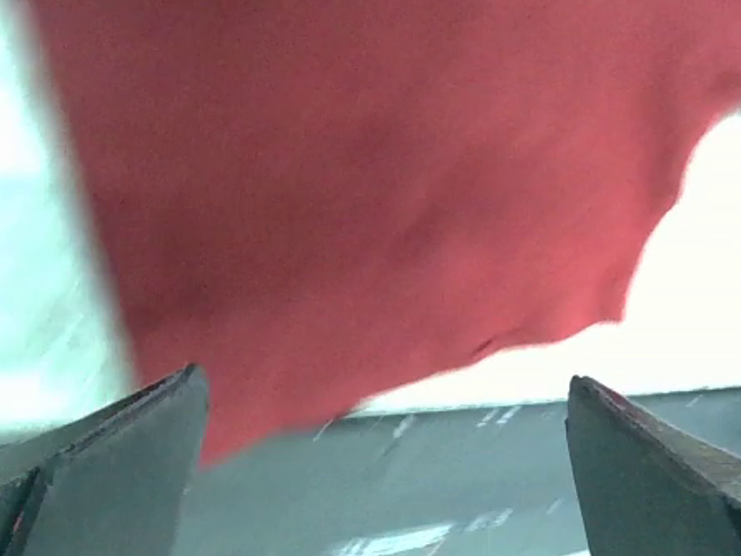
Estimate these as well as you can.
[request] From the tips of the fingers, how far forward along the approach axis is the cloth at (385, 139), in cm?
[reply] Along the gripper's pointing direction, the cloth at (385, 139) lies ahead of the fingertips by 6.3 centimetres.
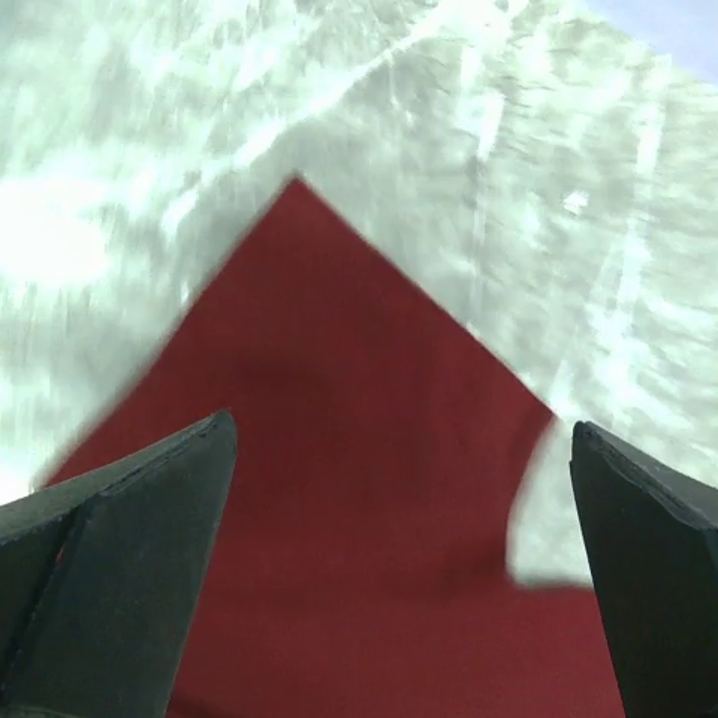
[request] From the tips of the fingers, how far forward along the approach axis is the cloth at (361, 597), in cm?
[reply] Along the gripper's pointing direction, the cloth at (361, 597) lies ahead of the fingertips by 1.0 centimetres.
